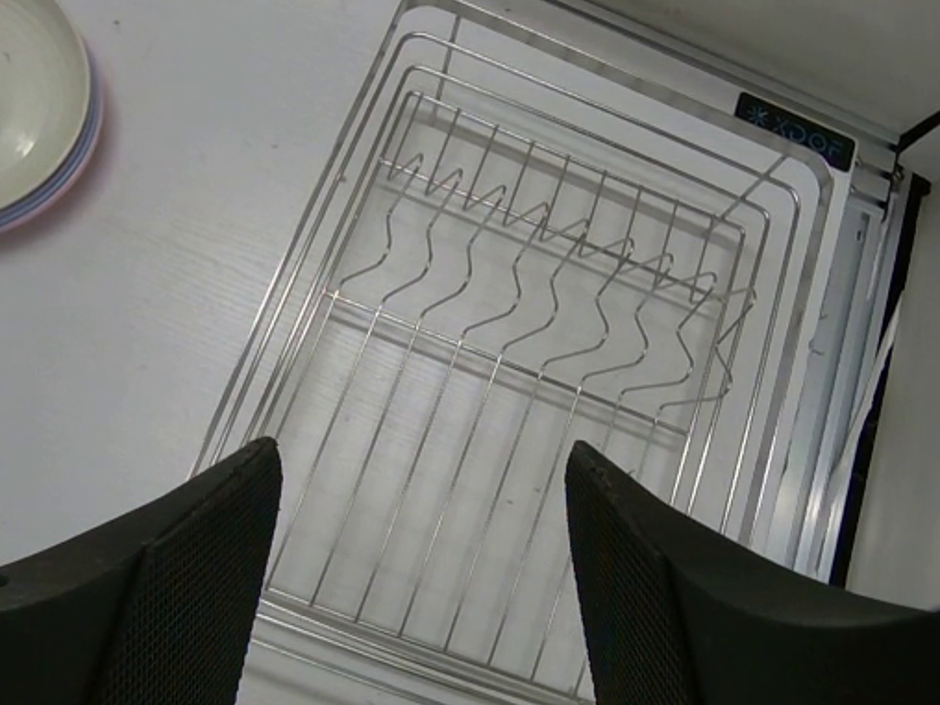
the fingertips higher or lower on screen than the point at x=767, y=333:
lower
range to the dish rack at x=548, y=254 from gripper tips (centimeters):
42.0
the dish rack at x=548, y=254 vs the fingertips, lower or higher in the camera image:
higher
